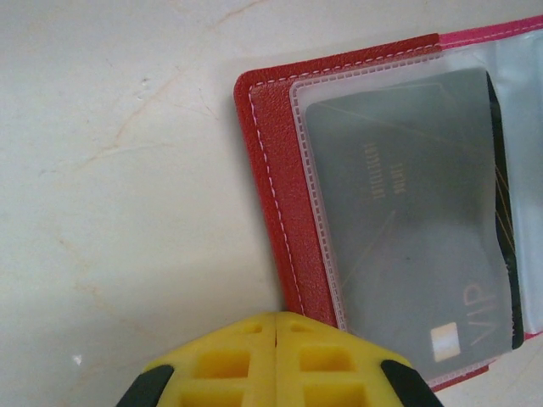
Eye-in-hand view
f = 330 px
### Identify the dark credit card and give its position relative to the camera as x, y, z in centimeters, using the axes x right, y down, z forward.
[3.7, 0.3, 9.1]

